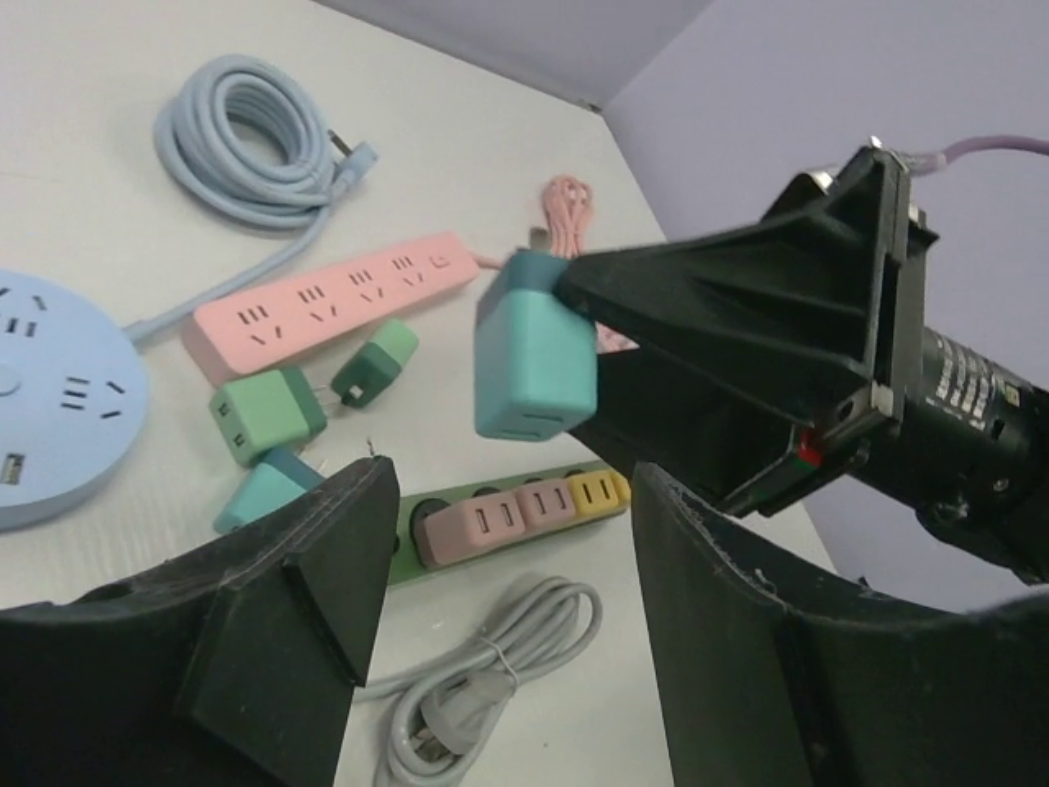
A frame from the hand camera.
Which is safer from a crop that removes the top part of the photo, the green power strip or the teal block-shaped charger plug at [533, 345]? the green power strip
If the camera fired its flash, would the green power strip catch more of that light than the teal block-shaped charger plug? no
